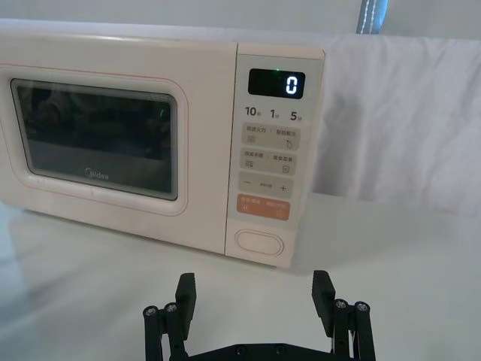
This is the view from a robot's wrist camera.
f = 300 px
I'd like the real length of the button at x=259, y=241, please.
(a) 0.056 m
(b) 0.111 m
(a) 0.056 m
The button at x=259, y=241 is how far from the camera?
(a) 2.411 m
(b) 0.341 m
(c) 0.655 m
(d) 1.257 m
(b) 0.341 m
